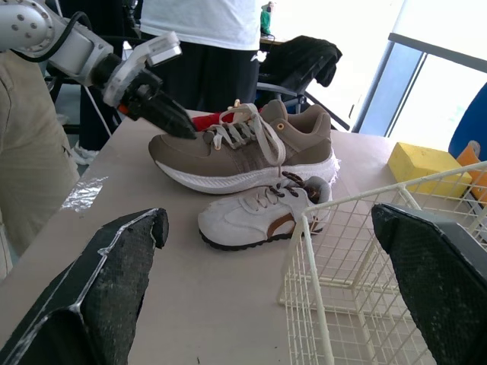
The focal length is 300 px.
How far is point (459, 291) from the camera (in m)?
0.064
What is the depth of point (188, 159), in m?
0.392
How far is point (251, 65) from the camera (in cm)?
89.0
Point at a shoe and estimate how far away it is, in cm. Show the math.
Location: (240, 155)
Edges: (152, 158), (329, 137)
Apparent size = sqrt((329 - 152)^2 + (158 - 137)^2) = 178 px
Real size ≈ 25.4 cm
Distance from the camera = focal length * real size / apparent size = 300 * 25.4 / 178 = 42.8 cm
